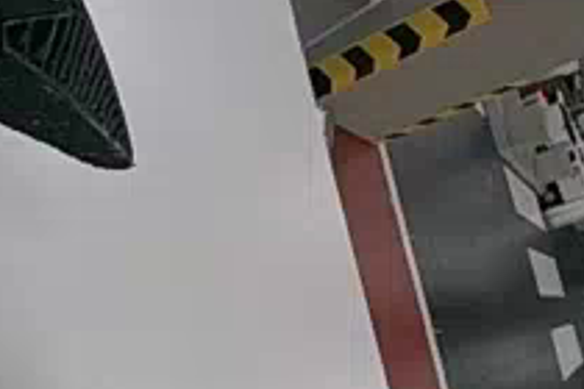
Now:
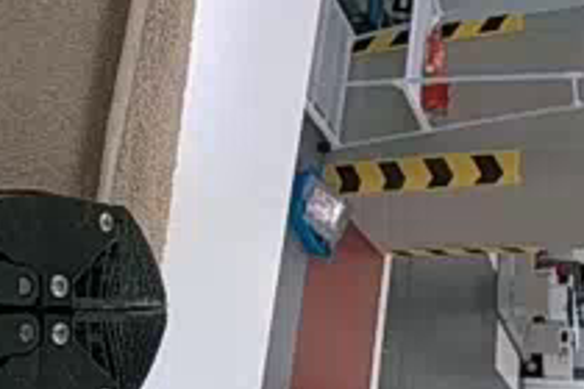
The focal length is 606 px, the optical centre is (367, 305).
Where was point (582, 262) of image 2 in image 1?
[565, 74]
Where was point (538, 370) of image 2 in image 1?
[557, 198]
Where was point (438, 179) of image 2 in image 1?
[406, 47]
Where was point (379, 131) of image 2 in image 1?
[332, 19]
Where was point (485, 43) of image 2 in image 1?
out of view
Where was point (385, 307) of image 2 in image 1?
[396, 194]
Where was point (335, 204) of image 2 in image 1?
[315, 113]
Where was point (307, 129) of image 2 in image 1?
hidden
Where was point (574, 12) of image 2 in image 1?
out of view
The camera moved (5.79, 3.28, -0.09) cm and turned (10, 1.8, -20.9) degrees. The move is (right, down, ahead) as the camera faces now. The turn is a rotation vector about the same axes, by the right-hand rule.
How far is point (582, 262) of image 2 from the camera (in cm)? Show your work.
Match in image 1: (565, 74)
Lens distortion: small
Without the rotation = (565, 74) rotated by (-10, -1.8, 20.9) degrees = (585, 265)
Shift in x = 585 - 582 = 3 px, too small to triangulate
Depth by eye ≈ 1074.7 cm
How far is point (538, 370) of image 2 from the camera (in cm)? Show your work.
Match in image 1: (557, 198)
Lens distortion: small
Without the rotation = (557, 198) rotated by (-10, -1.8, 20.9) degrees = (542, 373)
Shift in x = 542 - 538 = 4 px, too small to triangulate
Depth by eye ≈ 895.8 cm
